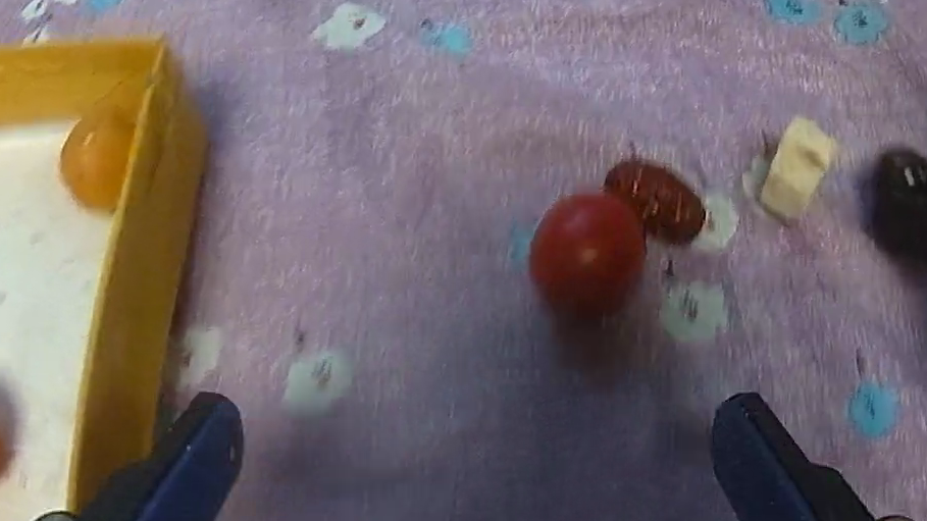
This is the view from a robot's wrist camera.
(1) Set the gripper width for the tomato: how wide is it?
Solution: 28 mm wide.
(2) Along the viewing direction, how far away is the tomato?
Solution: Close to 146 mm.
